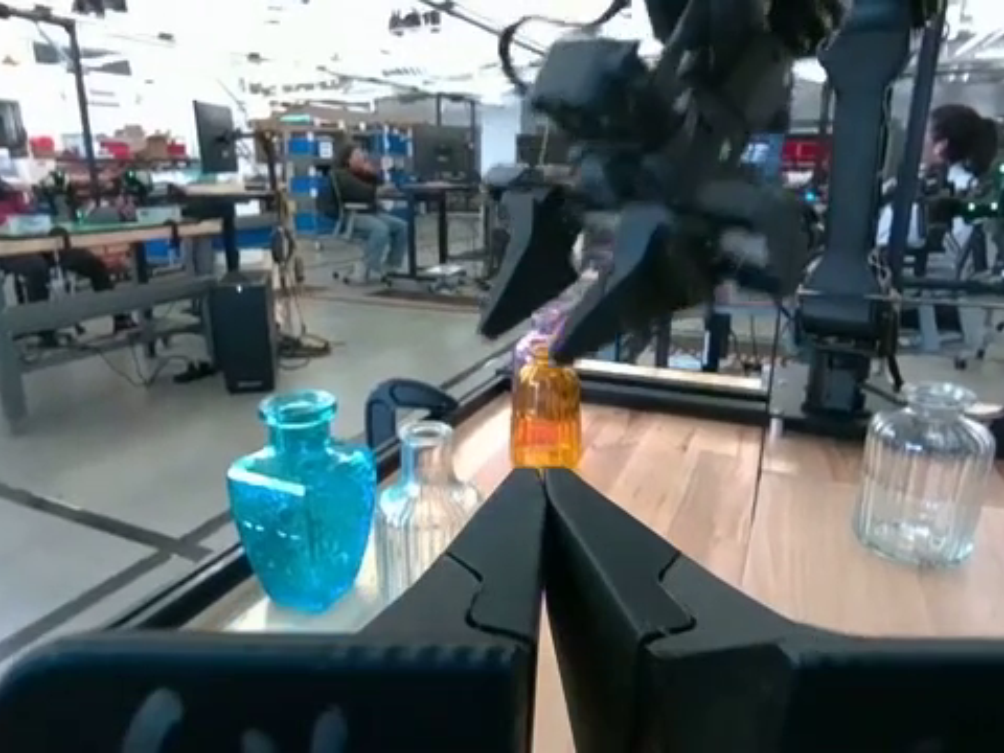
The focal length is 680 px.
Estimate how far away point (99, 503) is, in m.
2.562
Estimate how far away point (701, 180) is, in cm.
32.5
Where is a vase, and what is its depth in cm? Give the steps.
Position in the image: (302, 484)
Opposite edges: (302, 392), (302, 609)
Apparent size = 609 - 392 = 217 px
Actual size: about 13.2 cm
Distance from the camera = focal length * actual size / apparent size = 680 * 13.2 / 217 = 41.4 cm
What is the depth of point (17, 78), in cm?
459.7
